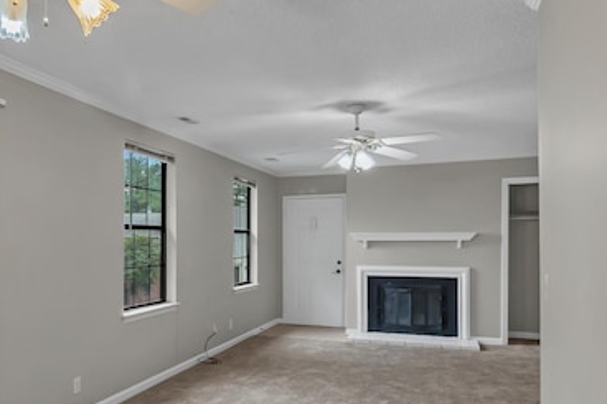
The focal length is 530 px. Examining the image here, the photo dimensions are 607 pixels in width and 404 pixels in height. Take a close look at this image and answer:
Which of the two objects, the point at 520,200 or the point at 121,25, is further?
the point at 520,200

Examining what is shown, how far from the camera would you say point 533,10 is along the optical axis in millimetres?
2732

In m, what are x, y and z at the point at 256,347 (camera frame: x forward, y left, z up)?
(6.37, 0.58, -1.79)

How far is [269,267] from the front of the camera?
7.92m

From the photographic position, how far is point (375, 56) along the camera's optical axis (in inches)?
130

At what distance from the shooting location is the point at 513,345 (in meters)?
6.93

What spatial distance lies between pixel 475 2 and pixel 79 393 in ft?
11.3

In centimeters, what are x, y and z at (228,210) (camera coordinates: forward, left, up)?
(641, 93, -11)

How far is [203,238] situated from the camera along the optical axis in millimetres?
5675

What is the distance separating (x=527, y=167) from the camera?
23.4ft

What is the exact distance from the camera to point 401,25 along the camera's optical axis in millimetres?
2867

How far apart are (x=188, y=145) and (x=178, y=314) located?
1746 mm

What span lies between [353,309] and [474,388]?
2.71 metres

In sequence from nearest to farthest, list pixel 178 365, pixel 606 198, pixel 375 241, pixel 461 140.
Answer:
pixel 606 198, pixel 178 365, pixel 461 140, pixel 375 241

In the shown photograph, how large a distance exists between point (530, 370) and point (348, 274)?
262cm

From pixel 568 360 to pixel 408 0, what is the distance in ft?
5.44

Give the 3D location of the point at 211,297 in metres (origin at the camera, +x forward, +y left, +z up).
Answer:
(5.89, 1.05, -1.10)

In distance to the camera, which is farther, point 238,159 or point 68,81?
point 238,159

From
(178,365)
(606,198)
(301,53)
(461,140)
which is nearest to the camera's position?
(606,198)

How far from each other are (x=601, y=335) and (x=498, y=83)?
2.64 meters

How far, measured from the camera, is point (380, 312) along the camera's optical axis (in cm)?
730

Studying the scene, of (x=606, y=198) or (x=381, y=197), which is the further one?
(x=381, y=197)

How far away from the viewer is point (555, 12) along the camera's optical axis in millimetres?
2278
